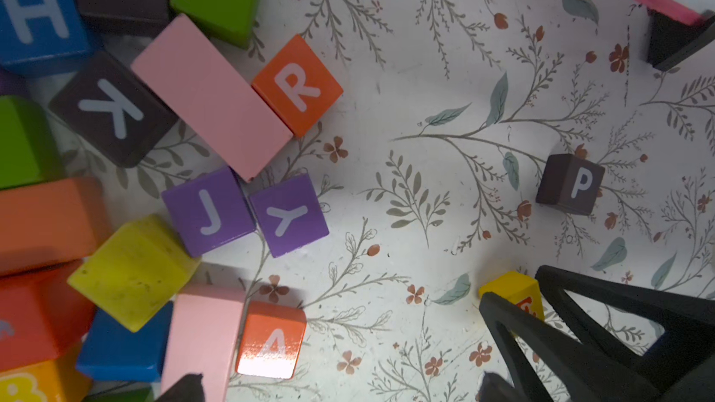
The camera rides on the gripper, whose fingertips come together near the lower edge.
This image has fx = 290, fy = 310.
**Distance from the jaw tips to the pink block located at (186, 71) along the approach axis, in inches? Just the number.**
2.7

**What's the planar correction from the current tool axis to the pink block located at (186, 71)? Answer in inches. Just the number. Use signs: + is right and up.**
(-2.6, 3.4)

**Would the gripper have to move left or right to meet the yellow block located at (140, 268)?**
left

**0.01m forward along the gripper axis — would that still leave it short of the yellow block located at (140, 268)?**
yep

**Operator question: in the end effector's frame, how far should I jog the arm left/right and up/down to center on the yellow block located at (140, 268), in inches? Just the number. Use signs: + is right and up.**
(-3.1, 1.0)

